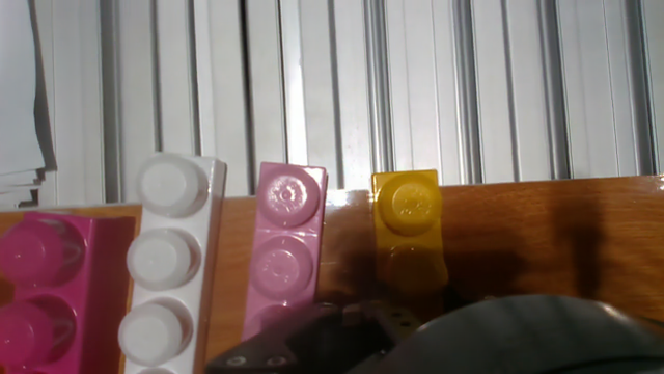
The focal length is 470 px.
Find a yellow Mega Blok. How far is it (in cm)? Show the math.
Pixel: (411, 269)
Edges: (405, 172), (413, 295)
Size in the image = sqrt((413 - 405)^2 + (295 - 172)^2) = 123 px
Physical size ≈ 5.3 cm
Depth = focal length * physical size / size in the image = 470 * 5.3 / 123 = 20.3 cm
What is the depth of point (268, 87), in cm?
24.5
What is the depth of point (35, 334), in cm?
17.7
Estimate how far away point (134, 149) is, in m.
0.244
